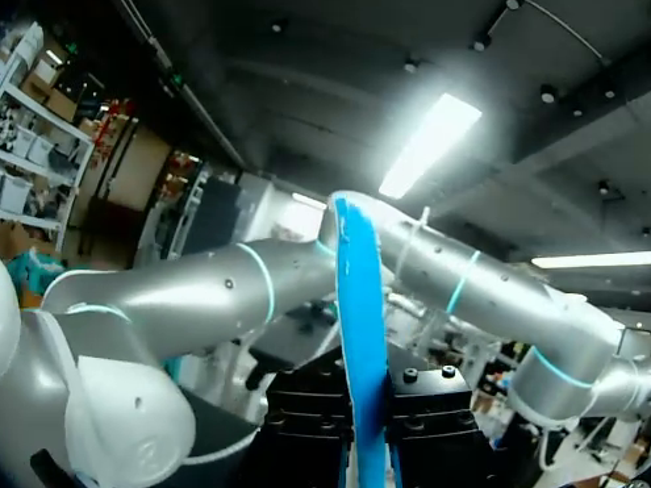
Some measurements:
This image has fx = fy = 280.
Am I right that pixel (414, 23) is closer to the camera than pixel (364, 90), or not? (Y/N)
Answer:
Y
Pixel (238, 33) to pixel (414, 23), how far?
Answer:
about 7.1 feet
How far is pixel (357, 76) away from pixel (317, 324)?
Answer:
about 8.4 feet
